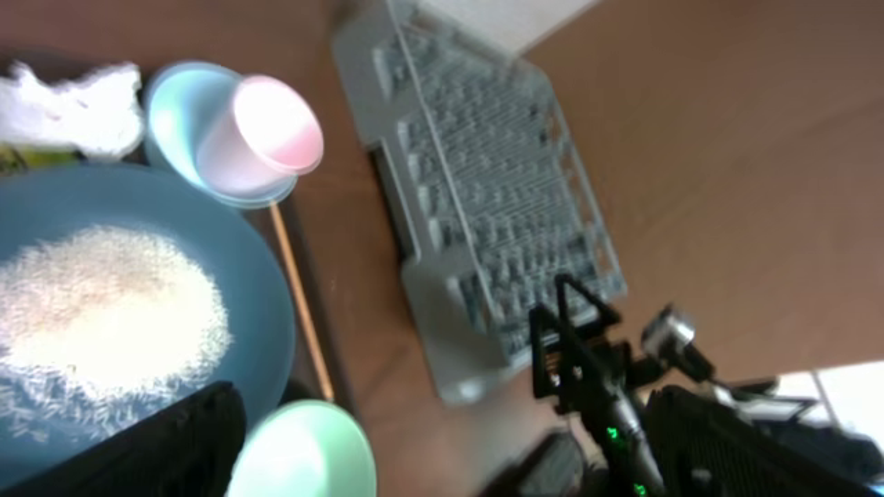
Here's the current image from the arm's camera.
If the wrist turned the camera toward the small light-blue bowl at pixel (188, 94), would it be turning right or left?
Left
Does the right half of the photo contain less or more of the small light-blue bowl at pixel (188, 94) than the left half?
Less
